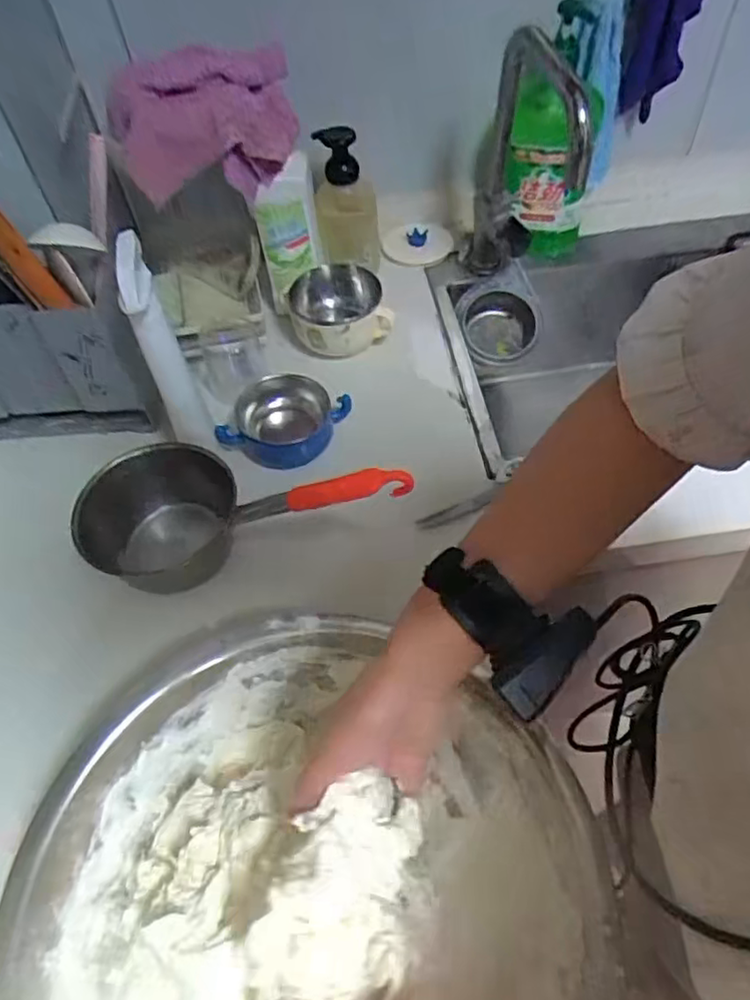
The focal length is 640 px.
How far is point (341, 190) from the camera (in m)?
0.847
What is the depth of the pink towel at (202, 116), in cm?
70.1
